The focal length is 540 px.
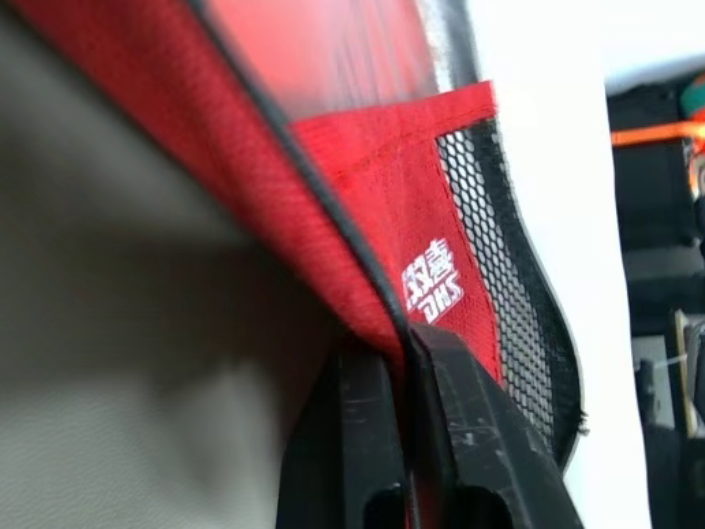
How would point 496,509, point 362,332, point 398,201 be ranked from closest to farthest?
point 496,509, point 362,332, point 398,201

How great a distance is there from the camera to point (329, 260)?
72 mm

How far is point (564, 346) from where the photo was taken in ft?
0.653

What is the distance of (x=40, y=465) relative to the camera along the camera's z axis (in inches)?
3.20

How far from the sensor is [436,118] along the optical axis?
0.146 metres

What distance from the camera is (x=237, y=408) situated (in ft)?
0.345

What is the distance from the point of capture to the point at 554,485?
64mm

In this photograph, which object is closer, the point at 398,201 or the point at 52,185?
the point at 52,185

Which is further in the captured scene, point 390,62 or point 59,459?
point 390,62

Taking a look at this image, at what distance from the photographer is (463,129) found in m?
0.159

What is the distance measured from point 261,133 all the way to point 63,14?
36 mm

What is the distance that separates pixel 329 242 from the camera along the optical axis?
7.2 cm

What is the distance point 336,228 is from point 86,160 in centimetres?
4.6

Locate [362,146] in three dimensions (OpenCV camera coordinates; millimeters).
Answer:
(2, -23, 107)

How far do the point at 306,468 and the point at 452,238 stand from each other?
0.093 metres

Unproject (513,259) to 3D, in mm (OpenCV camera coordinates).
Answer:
(52, -2, 177)

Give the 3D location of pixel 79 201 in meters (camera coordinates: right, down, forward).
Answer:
(-0.044, -0.010, 0.086)

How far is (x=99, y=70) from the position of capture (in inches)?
3.02

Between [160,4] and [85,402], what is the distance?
2.44 inches

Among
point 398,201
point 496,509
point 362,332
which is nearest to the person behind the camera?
point 496,509

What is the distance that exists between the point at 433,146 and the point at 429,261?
1.19 inches

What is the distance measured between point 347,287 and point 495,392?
2.5cm

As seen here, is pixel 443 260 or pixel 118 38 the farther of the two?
pixel 443 260
